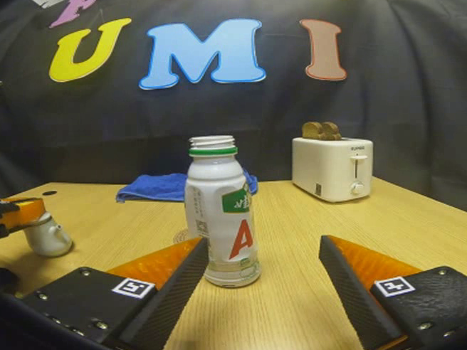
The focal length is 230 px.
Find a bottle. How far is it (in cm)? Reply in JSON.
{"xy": [219, 196], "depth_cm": 16.4}
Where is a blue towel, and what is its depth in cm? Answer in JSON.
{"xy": [152, 187], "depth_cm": 50.6}
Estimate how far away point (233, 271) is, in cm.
19.3
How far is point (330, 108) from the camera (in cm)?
63.1
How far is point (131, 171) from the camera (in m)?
0.639
